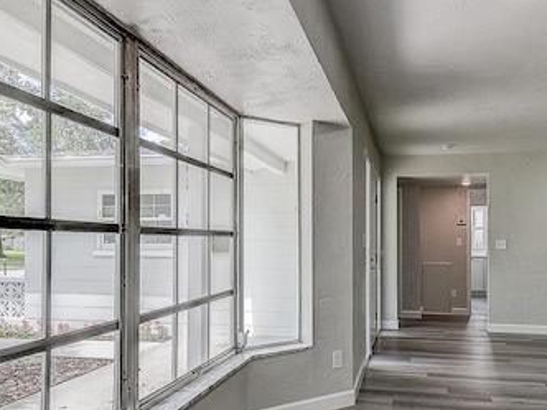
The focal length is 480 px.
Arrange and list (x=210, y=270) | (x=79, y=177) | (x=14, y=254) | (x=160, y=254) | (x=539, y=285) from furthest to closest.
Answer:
1. (x=539, y=285)
2. (x=210, y=270)
3. (x=160, y=254)
4. (x=79, y=177)
5. (x=14, y=254)

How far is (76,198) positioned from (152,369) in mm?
855

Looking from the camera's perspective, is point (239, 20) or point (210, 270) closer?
point (239, 20)

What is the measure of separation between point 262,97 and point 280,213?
91 cm

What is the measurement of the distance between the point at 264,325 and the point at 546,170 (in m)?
4.47

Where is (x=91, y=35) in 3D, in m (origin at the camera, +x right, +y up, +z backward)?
(-0.65, 0.61, -1.87)

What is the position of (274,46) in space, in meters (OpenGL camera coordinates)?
(0.01, 0.64, -2.03)

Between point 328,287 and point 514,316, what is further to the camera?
point 514,316

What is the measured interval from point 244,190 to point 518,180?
4.28 m

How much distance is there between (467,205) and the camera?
769 cm

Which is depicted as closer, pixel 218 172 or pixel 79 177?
pixel 79 177

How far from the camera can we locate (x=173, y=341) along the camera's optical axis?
2300 mm

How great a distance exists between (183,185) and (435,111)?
2692mm

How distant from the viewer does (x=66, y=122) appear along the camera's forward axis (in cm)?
169

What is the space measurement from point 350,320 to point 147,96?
201 centimetres

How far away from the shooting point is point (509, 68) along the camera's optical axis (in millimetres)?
3148

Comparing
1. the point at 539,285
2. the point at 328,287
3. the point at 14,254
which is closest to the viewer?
the point at 14,254

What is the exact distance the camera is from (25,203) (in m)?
1.52

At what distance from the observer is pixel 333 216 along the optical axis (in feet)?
10.8

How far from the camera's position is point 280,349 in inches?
121

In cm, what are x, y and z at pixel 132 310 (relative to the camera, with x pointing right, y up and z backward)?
(-55, -43, -194)

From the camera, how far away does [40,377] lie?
1.52 meters

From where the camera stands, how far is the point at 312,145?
10.7ft
